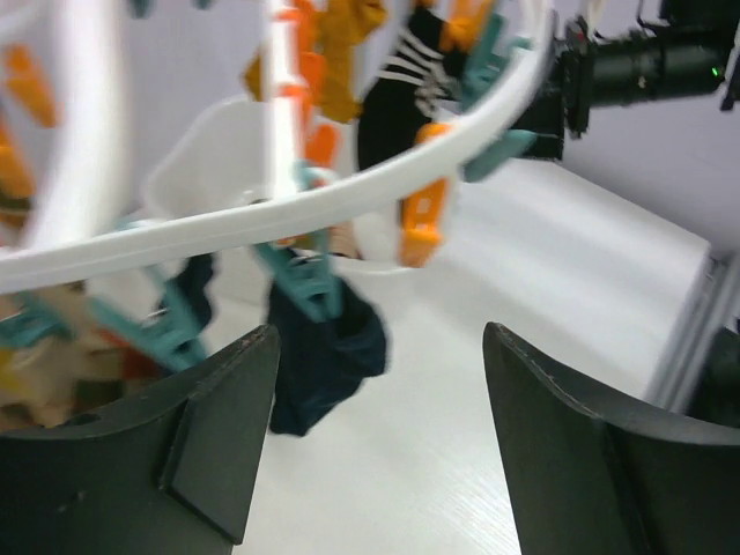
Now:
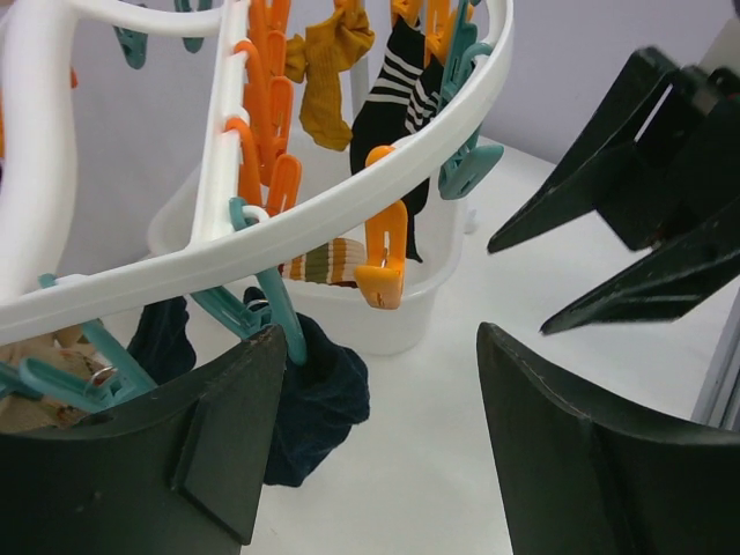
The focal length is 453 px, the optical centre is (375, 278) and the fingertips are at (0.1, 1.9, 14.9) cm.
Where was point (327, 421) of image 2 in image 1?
[346, 373]
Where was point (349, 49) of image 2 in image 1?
[363, 24]
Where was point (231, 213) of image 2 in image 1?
[302, 171]
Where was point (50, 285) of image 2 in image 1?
[124, 228]
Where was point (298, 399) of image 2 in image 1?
[329, 350]
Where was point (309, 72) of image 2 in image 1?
[326, 43]
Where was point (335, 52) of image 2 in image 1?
[350, 26]
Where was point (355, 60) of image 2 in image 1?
[365, 36]
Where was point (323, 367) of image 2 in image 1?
[355, 322]
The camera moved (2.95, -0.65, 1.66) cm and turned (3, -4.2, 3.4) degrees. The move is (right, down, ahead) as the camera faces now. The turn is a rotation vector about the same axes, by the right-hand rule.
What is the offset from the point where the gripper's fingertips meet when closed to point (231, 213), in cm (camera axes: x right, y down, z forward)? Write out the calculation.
Same point in image 1: (302, 171)
Lens distortion: small
With the camera's turn undone = (302, 171) rotated by (-3, 4.2, -3.4) degrees = (331, 200)
Shift in x = 331 - 231 = 100 px
Pixels from centre = 331 - 375 = -44 px
Depth = (focal length * move right - pixels from centre * move ahead) / shift = (453 * 2.95 - (-44) * 1.66) / 100 = (1336.35 - (-73.04)) / 100 = 1409.39 / 100 = 14.1 cm
Right of the camera = (x - centre x) * depth / focal length = (231 - 375) * 14.1 / 453 = -4.5 cm
Down from the camera = (y - centre y) * depth / focal length = (213 - 278) * 14.1 / 453 = -2.0 cm
From the fingertips = (right, down, depth) - fingertips = (-4.5, -2.0, 14.1) - (0.1, 1.9, 14.9) = (-4.6, -3.9, -0.8) cm
Between the fingers? no
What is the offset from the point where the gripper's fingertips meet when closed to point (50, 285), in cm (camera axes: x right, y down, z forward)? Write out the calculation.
Same point in image 1: (124, 228)
Lens distortion: small
With the camera's turn undone = (124, 228) rotated by (-3, 4.2, -3.4) degrees = (165, 267)
Shift in x = 165 - 50 = 115 px
Pixels from centre = 165 - 375 = -210 px
Depth = (focal length * move right - pixels from centre * move ahead) / shift = (453 * 2.95 - (-210) * 1.66) / 115 = (1336.35 - (-348.6)) / 115 = 1684.95 / 115 = 14.7 cm
Right of the camera ~ -10.7 cm
Down from the camera ~ 0.2 cm
From the fingertips = (right, down, depth) - fingertips = (-10.7, 0.2, 14.7) - (0.1, 1.9, 14.9) = (-10.8, -1.7, -0.2) cm
Between the fingers? no
